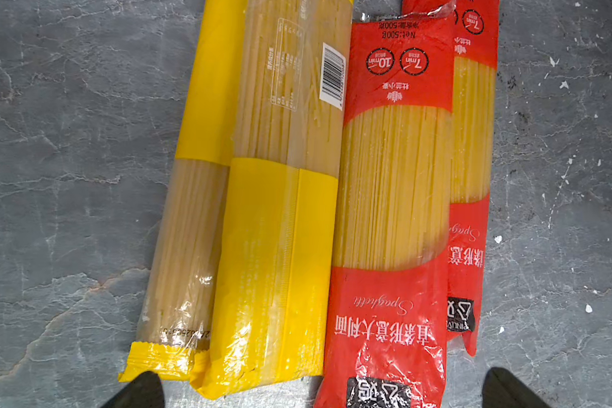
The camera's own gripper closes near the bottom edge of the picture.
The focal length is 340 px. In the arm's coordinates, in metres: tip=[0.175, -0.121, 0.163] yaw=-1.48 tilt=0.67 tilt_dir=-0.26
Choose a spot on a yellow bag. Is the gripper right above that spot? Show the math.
Yellow bag: pixel (282, 184)
Where the gripper would land: (275, 327)
Offset right in the image ~ 0.002 m
Offset up in the image ~ 0.079 m
Image right, in the arm's axes = (cos(yaw), sin(yaw)) = (cos(-1.48), sin(-1.48)) = (0.091, -0.996)
Image up, in the arm's axes = (-sin(yaw), cos(yaw)) = (0.996, 0.091)
Move = offset right * image right + offset up * image up = 0.002 * (0.091, -0.996) + 0.079 * (0.996, 0.091) = (0.079, 0.005) m
Goal = tip + move = (0.175, -0.121) + (0.079, 0.005) = (0.254, -0.116) m
Distance to move = sqrt(0.079**2 + 0.005**2) = 0.079 m
Lined up (within 0.02 m)? 0.079 >= 0.02, so no
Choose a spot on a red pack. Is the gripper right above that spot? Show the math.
Red pack: pixel (383, 384)
Where the gripper would land: (275, 327)
Offset right in the image ~ 0.069 m
Offset up in the image ~ -0.036 m
Image right, in the arm's axes = (cos(yaw), sin(yaw)) = (cos(-1.48), sin(-1.48)) = (0.091, -0.996)
Image up, in the arm's axes = (-sin(yaw), cos(yaw)) = (0.996, 0.091)
Move = offset right * image right + offset up * image up = 0.069 * (0.091, -0.996) + (-0.036) * (0.996, 0.091) = (-0.030, -0.072) m
Goal = tip + move = (0.175, -0.121) + (-0.030, -0.072) = (0.145, -0.193) m
Distance to move = sqrt((-0.030)**2 + (-0.072)**2) = 0.078 m
Lined up (within 0.02 m)? 0.078 >= 0.02, so no
